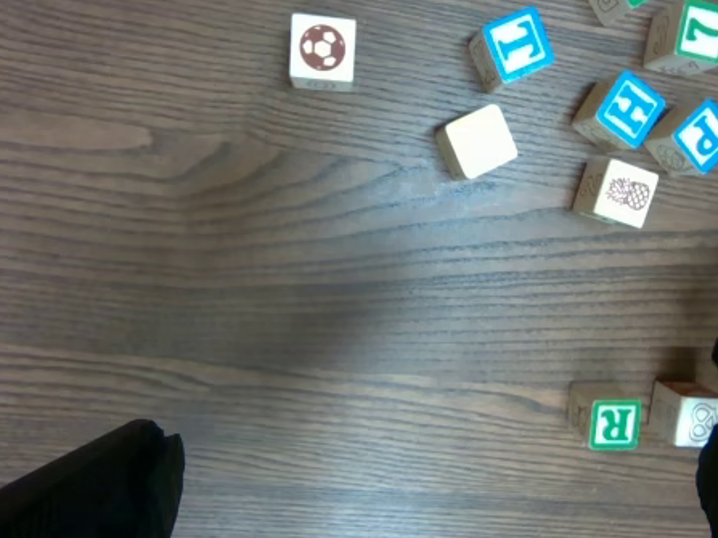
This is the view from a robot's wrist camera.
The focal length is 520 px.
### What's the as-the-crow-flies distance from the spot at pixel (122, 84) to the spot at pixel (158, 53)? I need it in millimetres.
About 24 mm apart.

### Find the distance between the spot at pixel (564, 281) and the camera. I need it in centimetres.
Maybe 30 cm.

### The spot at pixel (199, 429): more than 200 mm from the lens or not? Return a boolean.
True

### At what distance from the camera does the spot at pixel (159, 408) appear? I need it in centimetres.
Around 31 cm.

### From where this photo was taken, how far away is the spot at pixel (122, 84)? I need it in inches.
It's roughly 11 in from the lens.

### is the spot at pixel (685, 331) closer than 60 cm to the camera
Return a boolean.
True

